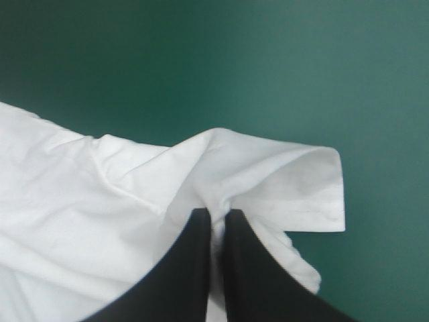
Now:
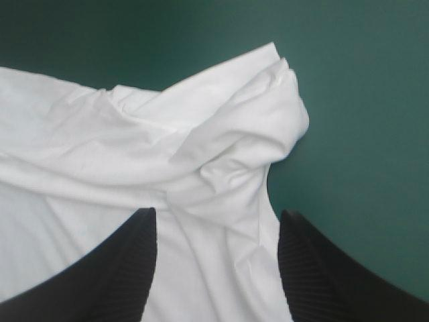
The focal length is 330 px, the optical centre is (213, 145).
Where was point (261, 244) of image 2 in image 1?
out of view
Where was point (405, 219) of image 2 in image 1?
out of view
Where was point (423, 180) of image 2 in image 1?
out of view
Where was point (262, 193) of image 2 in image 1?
hidden
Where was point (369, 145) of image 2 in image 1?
out of view
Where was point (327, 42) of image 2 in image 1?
[400, 88]
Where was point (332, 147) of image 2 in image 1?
[396, 244]
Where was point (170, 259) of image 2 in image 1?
out of view
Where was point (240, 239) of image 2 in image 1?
out of view
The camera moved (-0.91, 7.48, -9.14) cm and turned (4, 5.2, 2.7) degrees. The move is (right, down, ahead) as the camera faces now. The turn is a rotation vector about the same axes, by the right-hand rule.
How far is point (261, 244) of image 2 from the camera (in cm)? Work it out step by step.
Same point in image 1: out of view, so can't triangulate
Depth: about 32.1 cm
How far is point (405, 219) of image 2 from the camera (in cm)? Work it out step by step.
Same point in image 1: out of view, so can't triangulate
Depth: about 30.1 cm
